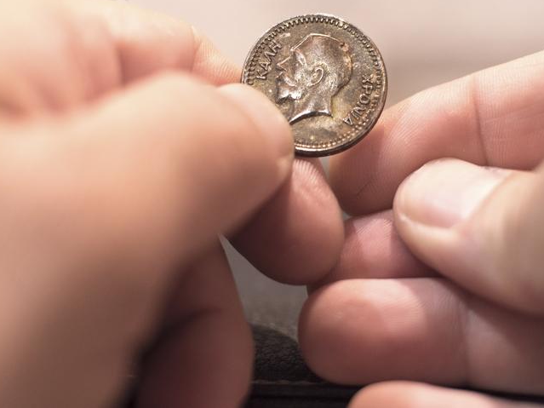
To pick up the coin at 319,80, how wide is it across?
2.1 centimeters
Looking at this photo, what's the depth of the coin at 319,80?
14.8 centimeters
